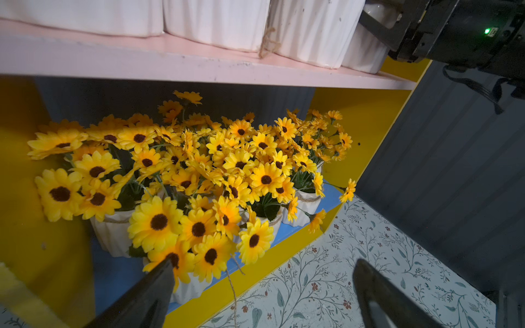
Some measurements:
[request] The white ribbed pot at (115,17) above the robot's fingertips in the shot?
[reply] Yes.
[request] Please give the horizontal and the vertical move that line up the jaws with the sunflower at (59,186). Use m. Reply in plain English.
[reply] 0.160m left and 0.008m up to line up with the sunflower at (59,186).
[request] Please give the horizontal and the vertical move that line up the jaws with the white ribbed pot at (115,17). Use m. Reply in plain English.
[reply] 0.068m left and 0.106m up to line up with the white ribbed pot at (115,17).
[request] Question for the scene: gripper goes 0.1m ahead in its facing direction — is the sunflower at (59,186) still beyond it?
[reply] No.
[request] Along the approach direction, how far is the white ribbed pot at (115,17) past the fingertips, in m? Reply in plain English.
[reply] About 0.042m.
